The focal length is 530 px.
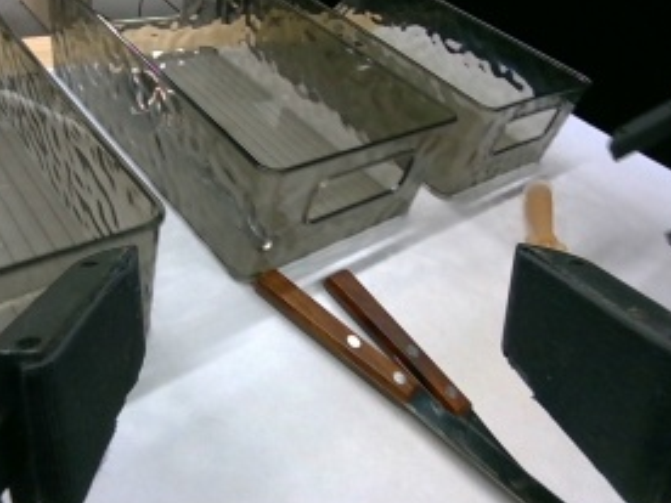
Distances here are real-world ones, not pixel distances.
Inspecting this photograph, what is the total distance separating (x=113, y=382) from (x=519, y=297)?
72 millimetres

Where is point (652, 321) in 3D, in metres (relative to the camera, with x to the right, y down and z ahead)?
(0.043, 0.010, 0.076)

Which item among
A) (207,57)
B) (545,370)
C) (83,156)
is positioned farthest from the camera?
(207,57)

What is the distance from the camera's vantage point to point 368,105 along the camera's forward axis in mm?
372

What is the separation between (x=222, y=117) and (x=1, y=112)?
5.90 inches

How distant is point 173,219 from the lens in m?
0.304

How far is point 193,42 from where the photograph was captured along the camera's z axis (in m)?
0.458

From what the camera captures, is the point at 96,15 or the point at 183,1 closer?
the point at 96,15

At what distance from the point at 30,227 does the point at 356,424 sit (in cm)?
19.5

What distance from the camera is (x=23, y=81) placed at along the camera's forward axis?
10.68 inches

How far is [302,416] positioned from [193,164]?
0.141 meters

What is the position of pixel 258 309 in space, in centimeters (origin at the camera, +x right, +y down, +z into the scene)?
(-4.1, 3.0, 27.5)

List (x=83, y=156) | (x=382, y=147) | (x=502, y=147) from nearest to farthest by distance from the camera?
1. (x=83, y=156)
2. (x=382, y=147)
3. (x=502, y=147)

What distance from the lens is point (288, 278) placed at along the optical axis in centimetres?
29.5

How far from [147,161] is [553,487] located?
27.6cm

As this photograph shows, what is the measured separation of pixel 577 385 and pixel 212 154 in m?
0.210

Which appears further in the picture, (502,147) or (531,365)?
(502,147)

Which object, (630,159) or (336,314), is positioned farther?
(630,159)

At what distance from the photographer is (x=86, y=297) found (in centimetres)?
7.4

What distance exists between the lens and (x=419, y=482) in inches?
9.16

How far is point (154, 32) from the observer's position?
1.407 feet

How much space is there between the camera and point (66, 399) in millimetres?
65

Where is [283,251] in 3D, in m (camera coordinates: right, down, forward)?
(-0.029, 0.000, 0.287)
